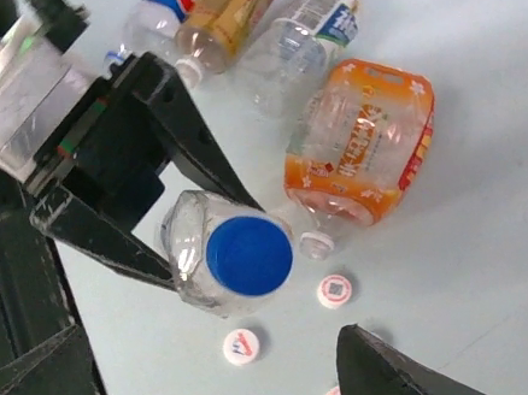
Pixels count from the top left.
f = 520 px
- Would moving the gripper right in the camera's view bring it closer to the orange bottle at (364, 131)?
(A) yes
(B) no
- (A) yes
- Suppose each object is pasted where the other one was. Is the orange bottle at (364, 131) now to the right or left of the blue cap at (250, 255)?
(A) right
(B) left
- (B) left
